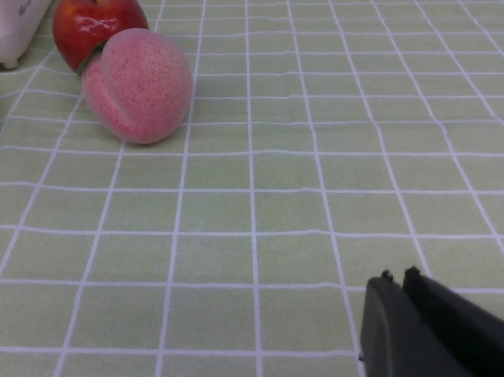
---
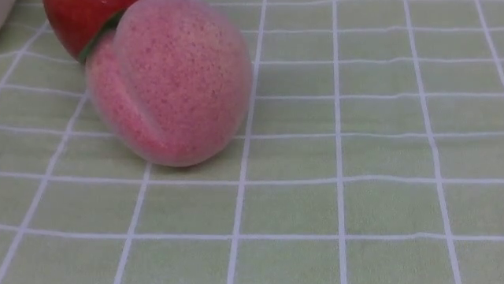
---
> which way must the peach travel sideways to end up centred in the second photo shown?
right
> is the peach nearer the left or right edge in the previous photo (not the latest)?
left
